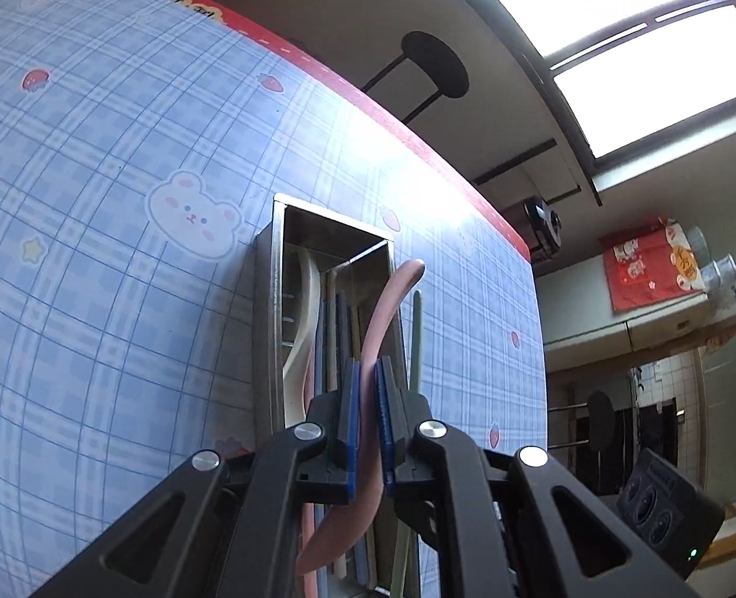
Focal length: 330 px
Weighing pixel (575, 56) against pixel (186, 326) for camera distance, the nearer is pixel (186, 326).
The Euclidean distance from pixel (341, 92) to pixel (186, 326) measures 31.6 cm.
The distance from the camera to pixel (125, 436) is 12.1 cm.
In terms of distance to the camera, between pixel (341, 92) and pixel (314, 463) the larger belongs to pixel (341, 92).
